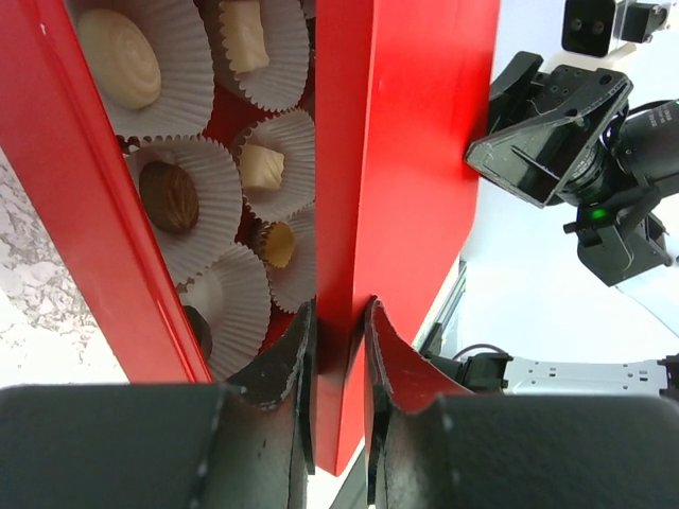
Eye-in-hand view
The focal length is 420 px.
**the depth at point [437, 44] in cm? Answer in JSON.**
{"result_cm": 16}

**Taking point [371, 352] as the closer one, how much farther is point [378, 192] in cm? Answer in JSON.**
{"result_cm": 3}

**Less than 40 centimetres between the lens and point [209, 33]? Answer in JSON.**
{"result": true}

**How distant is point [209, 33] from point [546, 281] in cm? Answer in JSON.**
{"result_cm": 82}

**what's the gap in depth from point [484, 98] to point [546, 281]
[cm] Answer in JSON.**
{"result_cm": 56}

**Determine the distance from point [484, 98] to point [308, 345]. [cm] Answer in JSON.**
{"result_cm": 25}

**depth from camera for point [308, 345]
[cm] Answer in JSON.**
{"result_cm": 10}

